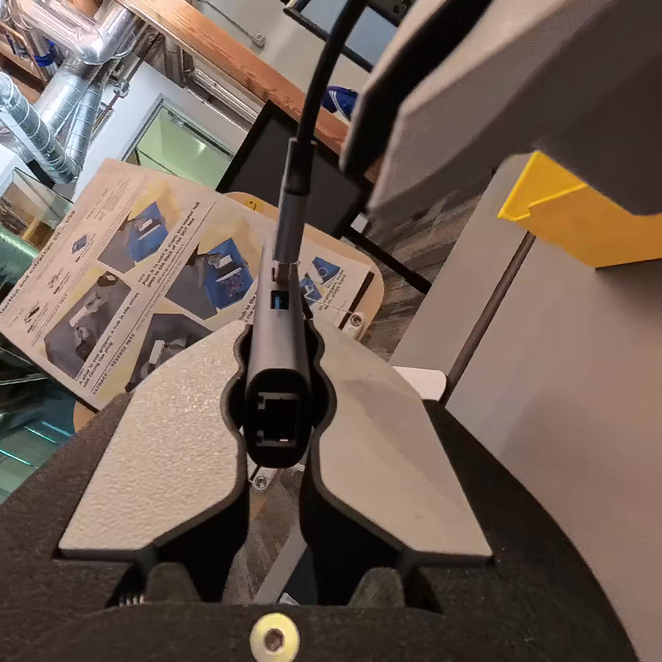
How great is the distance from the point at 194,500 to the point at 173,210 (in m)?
0.48

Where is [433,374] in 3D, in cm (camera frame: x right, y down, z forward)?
(12.0, 5.6, 51.9)

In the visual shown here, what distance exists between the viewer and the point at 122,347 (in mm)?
434

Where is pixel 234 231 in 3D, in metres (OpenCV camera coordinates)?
(-0.115, -0.111, 0.469)

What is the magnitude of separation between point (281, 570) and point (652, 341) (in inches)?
19.36

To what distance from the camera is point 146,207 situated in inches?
19.43

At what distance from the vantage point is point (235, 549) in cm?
7.3

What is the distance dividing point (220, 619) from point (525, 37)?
3.79 inches

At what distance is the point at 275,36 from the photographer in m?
4.84

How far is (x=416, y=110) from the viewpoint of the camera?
3.39 inches

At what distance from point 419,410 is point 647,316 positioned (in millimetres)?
326

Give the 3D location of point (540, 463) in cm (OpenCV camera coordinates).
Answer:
(15.7, 10.4, 33.4)

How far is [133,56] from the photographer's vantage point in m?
3.64

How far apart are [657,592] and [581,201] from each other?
0.819ft

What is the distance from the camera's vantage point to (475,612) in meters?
0.06

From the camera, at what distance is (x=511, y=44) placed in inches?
2.91

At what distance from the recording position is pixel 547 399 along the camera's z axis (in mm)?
366
